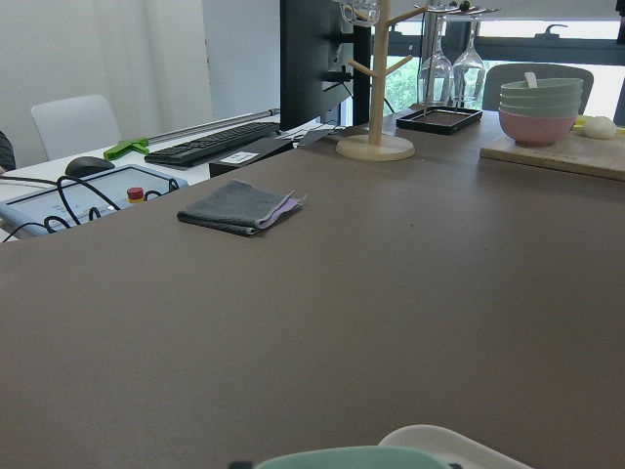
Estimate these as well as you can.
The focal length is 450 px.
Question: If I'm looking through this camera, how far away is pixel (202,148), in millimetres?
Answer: Close to 1168 mm.

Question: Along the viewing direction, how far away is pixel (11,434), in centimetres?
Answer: It's about 28 cm away.

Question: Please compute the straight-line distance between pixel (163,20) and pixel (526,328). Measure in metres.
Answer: I get 2.39 m.

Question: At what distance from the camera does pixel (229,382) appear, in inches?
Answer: The depth is 13 in.

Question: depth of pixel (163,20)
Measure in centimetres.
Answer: 226 cm or so.

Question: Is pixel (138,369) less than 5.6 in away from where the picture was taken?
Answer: no

